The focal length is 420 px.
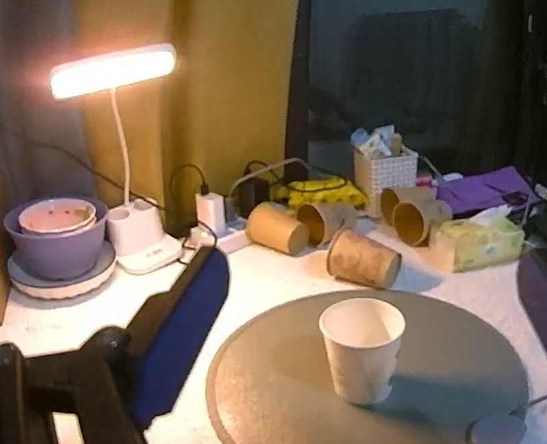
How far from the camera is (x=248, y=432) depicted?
33.4cm

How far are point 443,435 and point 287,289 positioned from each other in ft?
0.98

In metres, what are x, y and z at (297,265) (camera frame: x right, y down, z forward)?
(0.035, 0.065, 0.623)

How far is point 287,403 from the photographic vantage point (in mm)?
364

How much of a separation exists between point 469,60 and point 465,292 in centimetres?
90.3

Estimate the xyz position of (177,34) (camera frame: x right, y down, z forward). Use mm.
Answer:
(-159, -276, 584)

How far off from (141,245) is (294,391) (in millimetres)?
355

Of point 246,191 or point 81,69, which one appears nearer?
point 81,69

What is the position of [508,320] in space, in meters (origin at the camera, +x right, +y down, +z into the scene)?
(0.270, 0.130, 0.433)

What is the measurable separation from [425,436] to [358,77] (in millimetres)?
794

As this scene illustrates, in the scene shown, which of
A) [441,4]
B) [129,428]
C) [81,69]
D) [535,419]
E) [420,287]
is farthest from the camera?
[441,4]

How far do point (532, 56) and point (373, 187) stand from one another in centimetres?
77.4

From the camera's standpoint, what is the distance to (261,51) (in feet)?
2.07

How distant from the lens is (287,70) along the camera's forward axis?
0.67 meters

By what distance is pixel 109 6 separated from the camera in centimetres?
48.7

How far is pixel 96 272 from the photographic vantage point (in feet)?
1.80

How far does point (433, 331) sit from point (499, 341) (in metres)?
0.08

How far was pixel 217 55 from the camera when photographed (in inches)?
23.91

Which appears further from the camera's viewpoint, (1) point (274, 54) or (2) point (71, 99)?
(1) point (274, 54)

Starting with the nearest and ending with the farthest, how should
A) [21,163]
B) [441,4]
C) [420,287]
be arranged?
[420,287]
[21,163]
[441,4]

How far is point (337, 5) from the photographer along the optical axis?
806 mm

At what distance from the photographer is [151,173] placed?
0.63m
